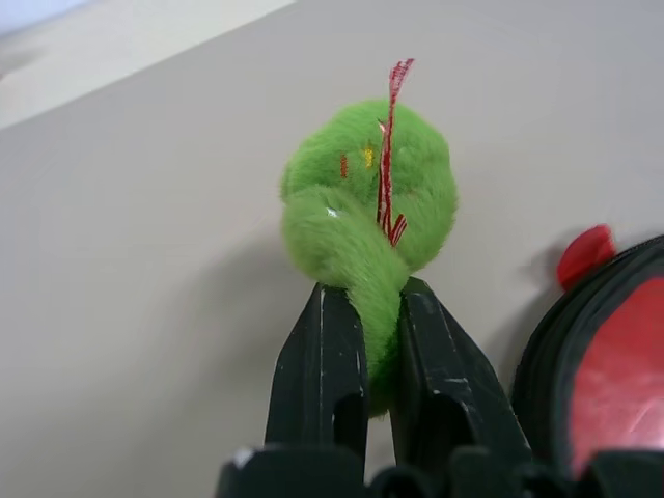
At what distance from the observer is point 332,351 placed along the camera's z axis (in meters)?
0.07

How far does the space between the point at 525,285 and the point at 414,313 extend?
0.321ft

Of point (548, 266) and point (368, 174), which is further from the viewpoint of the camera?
point (548, 266)

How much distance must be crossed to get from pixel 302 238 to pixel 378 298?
0.84 inches

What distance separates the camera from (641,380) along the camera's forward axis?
0.405 ft

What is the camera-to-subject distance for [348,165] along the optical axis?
9.6cm

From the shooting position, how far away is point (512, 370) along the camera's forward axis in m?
0.14

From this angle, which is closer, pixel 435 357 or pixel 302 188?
pixel 435 357

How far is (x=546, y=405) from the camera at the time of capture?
124 millimetres

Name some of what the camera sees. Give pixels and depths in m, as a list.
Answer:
- fuzzy green pompom (367, 208): 0.095 m

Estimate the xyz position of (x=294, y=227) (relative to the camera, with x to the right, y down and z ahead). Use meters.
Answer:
(-0.008, -0.005, 0.088)

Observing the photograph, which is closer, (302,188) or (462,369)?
(462,369)

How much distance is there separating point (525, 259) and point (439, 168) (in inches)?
3.06

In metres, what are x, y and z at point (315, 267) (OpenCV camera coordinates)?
(-0.003, 0.003, 0.084)

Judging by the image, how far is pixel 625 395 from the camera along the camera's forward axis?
12.2cm

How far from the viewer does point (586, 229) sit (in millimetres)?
161

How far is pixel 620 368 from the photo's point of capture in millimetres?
126
